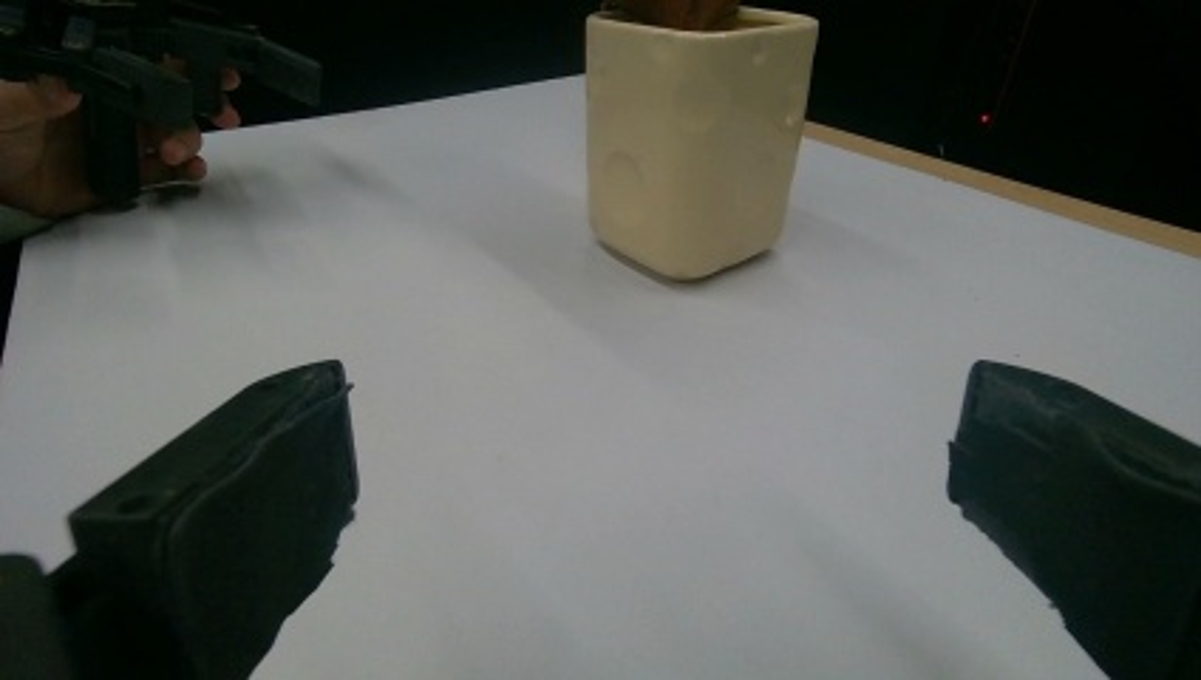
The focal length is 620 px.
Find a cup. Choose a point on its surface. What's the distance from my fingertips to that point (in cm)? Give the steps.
Where the fingertips would meet: at (647, 387), depth ≈ 11.2 cm
Cup: at (698, 140), depth ≈ 24.6 cm
Forward = object depth - fingertip depth = 24.6 - 11.2 = 13.4 cm
Right of the fingertips ≈ 3.1 cm
Down from the fingertips ≈ -8.9 cm
Straight-line distance = √(forward² + right² + down²) = √(13.4² + 3.1² + (-8.9)²) = 16.4 cm
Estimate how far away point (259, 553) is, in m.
0.066
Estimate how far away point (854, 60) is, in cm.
149.5
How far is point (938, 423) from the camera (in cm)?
20.8
